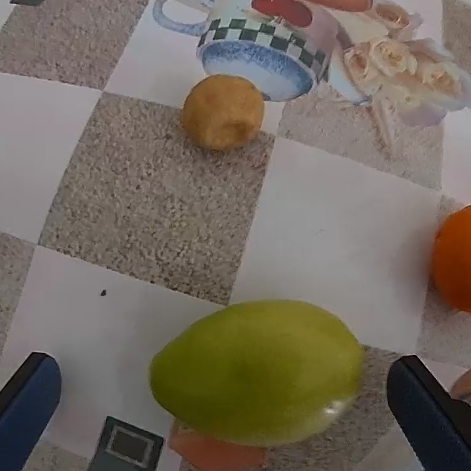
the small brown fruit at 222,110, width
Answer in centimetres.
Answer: 2.5 centimetres
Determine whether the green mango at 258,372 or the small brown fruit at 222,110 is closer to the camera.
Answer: the green mango
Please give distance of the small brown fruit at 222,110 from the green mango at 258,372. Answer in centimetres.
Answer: 7.4 centimetres
